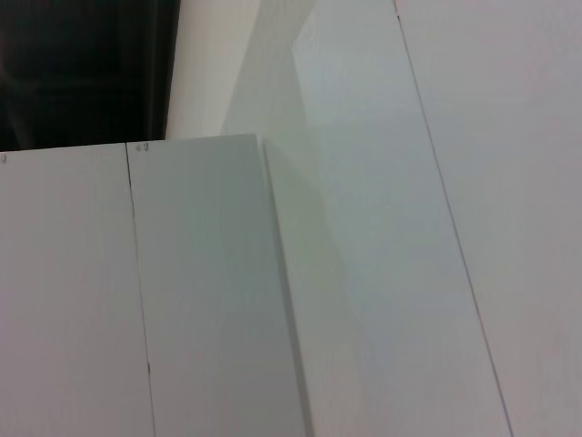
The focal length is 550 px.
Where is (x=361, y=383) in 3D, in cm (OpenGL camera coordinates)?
(9.9, -25.1, -84.9)

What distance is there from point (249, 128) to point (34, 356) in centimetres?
70.9

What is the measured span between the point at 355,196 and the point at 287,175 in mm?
323

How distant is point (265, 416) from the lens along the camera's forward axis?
1.126m

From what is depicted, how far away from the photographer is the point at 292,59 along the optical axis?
3.464 feet

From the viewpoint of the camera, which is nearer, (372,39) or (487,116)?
(487,116)

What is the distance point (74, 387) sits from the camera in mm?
1128

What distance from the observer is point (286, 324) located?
3.862ft

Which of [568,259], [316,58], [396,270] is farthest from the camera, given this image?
[316,58]

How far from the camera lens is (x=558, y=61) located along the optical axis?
464 mm

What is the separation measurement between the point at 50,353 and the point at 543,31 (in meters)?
1.070

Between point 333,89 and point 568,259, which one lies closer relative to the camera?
point 568,259

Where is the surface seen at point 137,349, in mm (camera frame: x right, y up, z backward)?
(-331, -268, -1150)

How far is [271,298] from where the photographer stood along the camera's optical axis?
3.903 feet

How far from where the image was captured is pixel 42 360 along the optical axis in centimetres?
113.7

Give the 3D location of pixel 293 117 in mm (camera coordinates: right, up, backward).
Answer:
(-8, 198, -1070)

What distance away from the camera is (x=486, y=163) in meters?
0.553

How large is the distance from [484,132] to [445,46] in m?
0.114

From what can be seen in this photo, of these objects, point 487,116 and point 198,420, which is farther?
point 198,420

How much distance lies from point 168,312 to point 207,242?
17.0cm

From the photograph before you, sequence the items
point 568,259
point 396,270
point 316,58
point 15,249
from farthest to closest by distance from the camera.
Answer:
point 15,249 → point 316,58 → point 396,270 → point 568,259

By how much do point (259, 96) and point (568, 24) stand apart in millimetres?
903

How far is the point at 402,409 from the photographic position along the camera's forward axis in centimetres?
73.5
